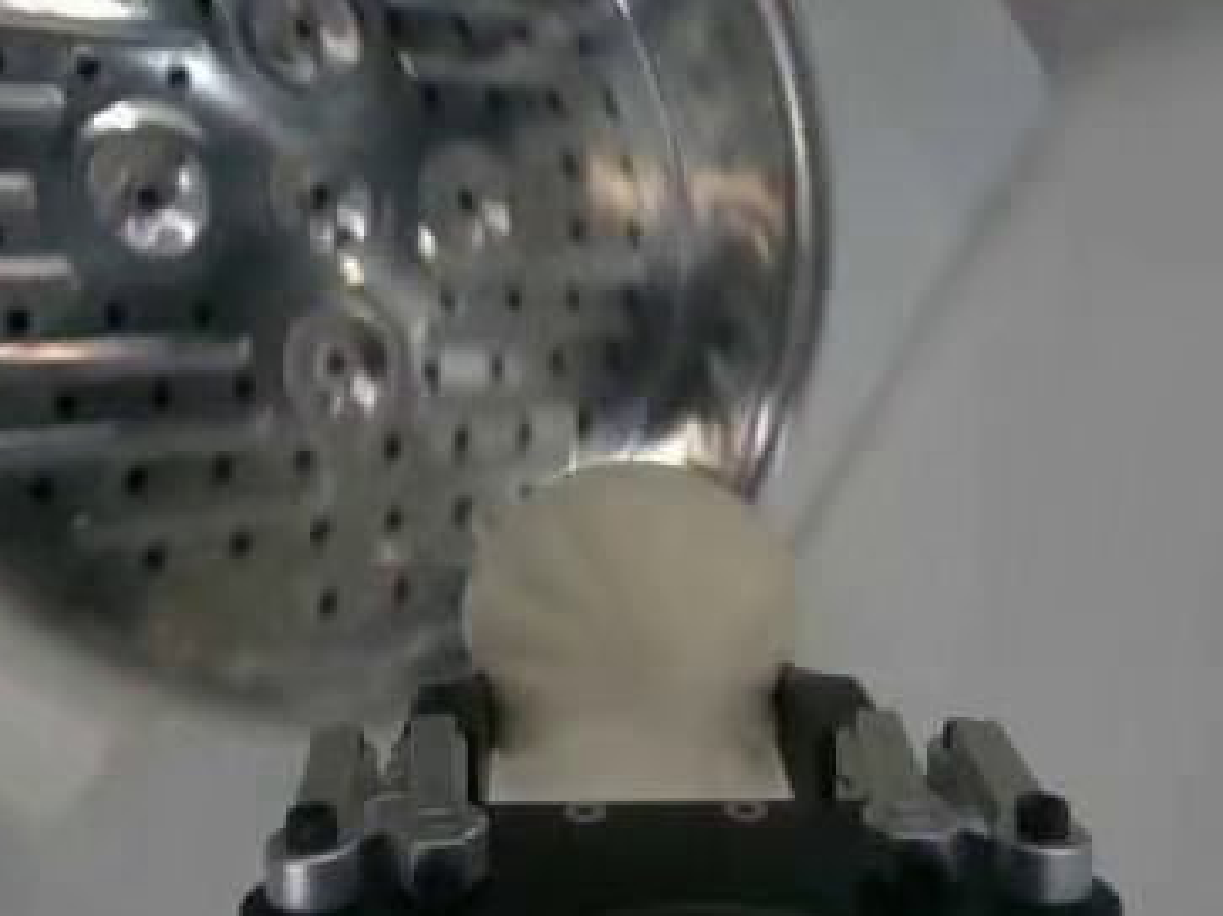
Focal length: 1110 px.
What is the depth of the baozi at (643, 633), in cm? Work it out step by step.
Physical span ≈ 6.9 cm
Edge pixels: (466, 633), (796, 633)
Apparent span = 796 - 466 = 330 px
Distance from the camera = focal length * physical span / apparent span = 1110 * 6.9 / 330 = 23.2 cm
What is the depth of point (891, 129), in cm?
69.9
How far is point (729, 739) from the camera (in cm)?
22.5
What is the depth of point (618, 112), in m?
0.408
